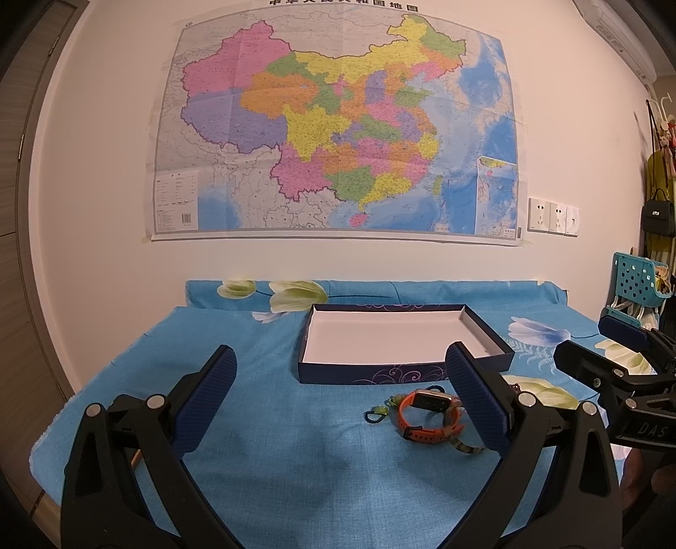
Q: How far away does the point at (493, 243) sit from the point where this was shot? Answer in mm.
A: 553mm.
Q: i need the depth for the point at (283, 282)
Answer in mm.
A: 547mm.
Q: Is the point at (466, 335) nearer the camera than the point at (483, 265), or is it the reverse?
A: The point at (466, 335).
